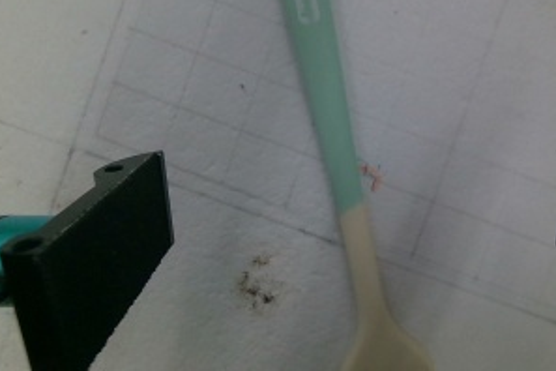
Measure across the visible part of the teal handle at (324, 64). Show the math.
True span ~ 1.4 cm
Opposite edges: (299, 69), (340, 61)
Span in the image = sqrt((340 - 299)**2 + (69 - 61)**2) = 42 px
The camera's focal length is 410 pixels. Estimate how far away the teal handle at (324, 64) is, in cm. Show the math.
Depth = focal length * true span / span in the image = 410 * 1.4 / 42 = 13.7 cm
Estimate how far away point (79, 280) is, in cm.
6.3
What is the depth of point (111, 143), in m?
0.143
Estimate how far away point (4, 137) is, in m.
0.143
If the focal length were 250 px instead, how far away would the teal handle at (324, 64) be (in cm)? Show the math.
Depth = focal length * true span / span in the image = 250 * 1.4 / 42 = 8.3 cm
